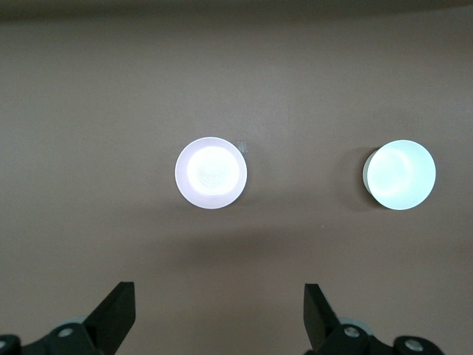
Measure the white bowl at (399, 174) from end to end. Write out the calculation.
Real size ≈ 12.4 cm
Endpoints: (373, 197), (429, 152)
Size in the image = √((429 − 373)² + (197 − 152)²) = 72 px
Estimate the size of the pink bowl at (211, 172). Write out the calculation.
Real size ≈ 12.8 cm
Endpoints: (174, 173), (247, 173)
Size in the image = 247 − 174 = 73 px
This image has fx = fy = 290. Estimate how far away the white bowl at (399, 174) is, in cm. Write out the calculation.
Depth = focal length × real size ÷ size in the image = 290 × 12.4 ÷ 72 = 49.9 cm
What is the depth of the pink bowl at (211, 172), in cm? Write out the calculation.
Depth = focal length × real size ÷ size in the image = 290 × 12.8 ÷ 73 = 50.8 cm
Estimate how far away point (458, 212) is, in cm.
54.0
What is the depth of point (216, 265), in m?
0.544
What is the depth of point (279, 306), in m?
0.553
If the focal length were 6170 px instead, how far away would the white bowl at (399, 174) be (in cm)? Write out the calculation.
Depth = focal length × real size ÷ size in the image = 6170 × 12.4 ÷ 72 = 1062.6 cm
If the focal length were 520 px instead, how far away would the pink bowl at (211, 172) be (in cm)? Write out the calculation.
Depth = focal length × real size ÷ size in the image = 520 × 12.8 ÷ 73 = 91.2 cm
